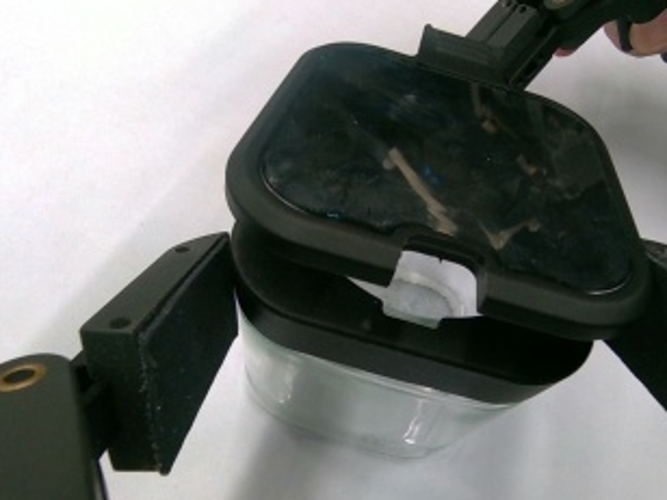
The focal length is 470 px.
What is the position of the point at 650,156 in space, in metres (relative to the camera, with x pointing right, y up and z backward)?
(0.176, 0.052, -0.245)

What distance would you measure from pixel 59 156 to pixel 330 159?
0.530 ft

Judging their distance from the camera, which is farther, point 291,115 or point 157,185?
point 157,185

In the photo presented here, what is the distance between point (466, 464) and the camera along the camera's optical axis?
0.15 metres

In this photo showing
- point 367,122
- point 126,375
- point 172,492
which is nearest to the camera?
point 126,375

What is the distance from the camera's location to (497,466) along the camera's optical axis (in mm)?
147

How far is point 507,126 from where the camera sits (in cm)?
9.4

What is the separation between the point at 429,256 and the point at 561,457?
12.0 centimetres

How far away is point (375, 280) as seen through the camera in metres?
0.07

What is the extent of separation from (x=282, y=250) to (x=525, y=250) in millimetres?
39

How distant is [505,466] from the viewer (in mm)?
147

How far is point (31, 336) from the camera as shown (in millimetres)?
157

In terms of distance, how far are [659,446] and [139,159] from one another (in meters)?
0.23

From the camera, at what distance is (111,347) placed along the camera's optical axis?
0.07 metres

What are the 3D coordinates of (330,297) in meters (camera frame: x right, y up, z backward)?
(0.000, -0.008, -0.078)

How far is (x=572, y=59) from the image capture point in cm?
28.9

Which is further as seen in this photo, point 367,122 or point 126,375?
point 367,122

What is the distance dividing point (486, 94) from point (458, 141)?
0.02 metres

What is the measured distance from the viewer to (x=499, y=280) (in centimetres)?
7.0

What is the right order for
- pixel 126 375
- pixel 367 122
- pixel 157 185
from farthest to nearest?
1. pixel 157 185
2. pixel 367 122
3. pixel 126 375

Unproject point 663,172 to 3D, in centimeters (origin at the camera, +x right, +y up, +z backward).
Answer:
(17.9, 4.2, -23.9)

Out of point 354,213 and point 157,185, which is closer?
point 354,213

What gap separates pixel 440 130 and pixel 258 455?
0.357ft
